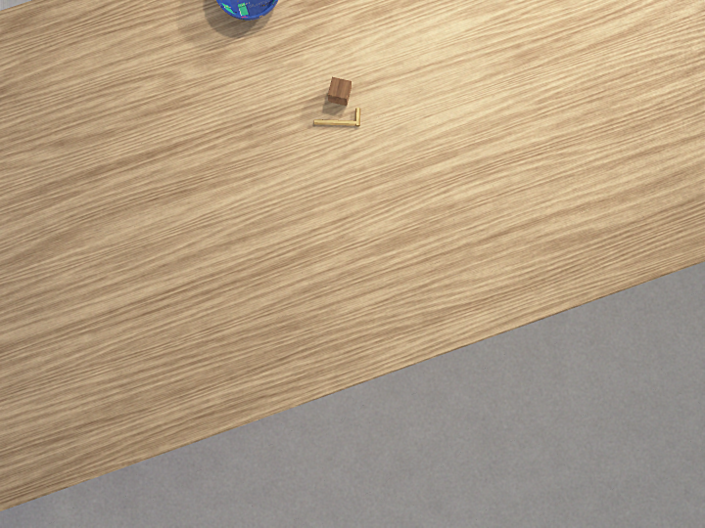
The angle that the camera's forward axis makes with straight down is 8 degrees.
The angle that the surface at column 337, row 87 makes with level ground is 0 degrees.
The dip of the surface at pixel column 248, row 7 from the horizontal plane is 0 degrees.
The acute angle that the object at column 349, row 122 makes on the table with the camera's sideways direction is 2 degrees.
